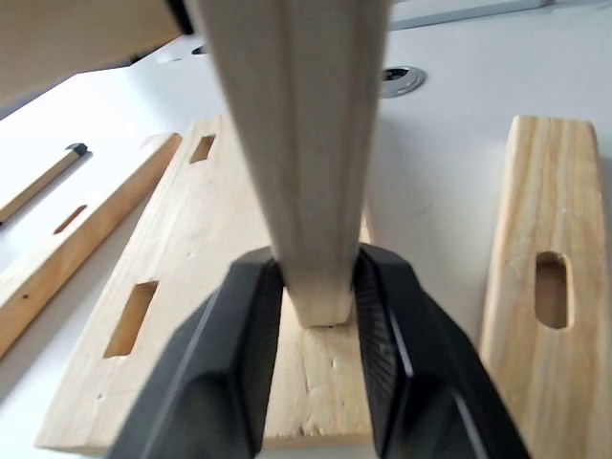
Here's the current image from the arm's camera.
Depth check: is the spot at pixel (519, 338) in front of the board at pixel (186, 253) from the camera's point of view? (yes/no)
yes
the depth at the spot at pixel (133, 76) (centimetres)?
Somewhere near 51.0cm.
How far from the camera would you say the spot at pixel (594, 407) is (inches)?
Roughly 3.1in.
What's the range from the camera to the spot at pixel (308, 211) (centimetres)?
It's roughly 6.3cm from the lens.
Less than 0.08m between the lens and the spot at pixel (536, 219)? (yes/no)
no
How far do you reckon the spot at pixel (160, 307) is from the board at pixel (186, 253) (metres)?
Around 0.031m.
